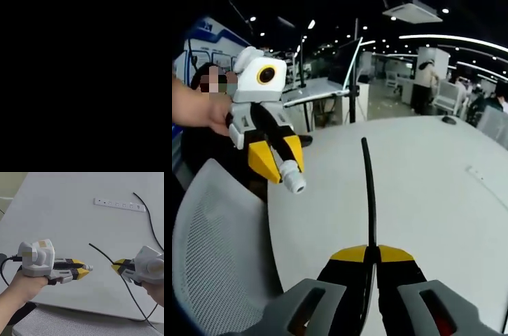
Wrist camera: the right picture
Q: Between the point at x=471, y=129 and the point at x=415, y=224, which is nearer the lens? Use a full sentence.
A: In the depth comparison of the point at x=415, y=224 and the point at x=471, y=129, the closer one is the point at x=415, y=224.
Q: depth of the point at x=282, y=196
Use a full sentence.
A: From the lens, the point at x=282, y=196 is about 13 in away.
Q: What distance separates the point at x=257, y=169 from the camera? Use a full sentence.
A: From the lens, the point at x=257, y=169 is about 5 in away.
Q: Tell me the depth offset from the point at x=292, y=163 to the point at x=272, y=266. Use a full sentence.
A: Relative to the point at x=292, y=163, the point at x=272, y=266 is further back by 3 in.
Q: Please estimate how far the point at x=471, y=129 lies from the point at x=292, y=163. Use a full sentence.
A: A string stretched from the point at x=471, y=129 to the point at x=292, y=163 would measure 41 in.
Q: Guess how far the point at x=381, y=253 is from the lens. Use a full sentence.
A: Measured from the camera, the point at x=381, y=253 is 3 in away.
